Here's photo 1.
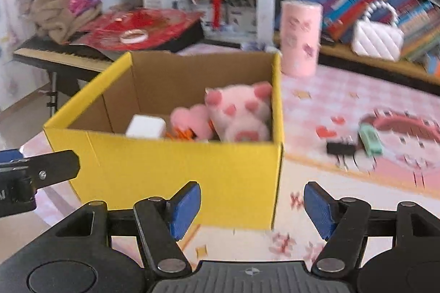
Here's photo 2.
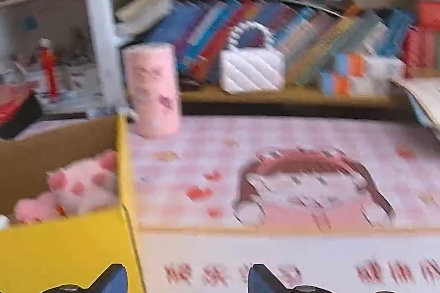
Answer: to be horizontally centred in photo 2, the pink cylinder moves right.
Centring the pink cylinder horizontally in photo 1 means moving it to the left.
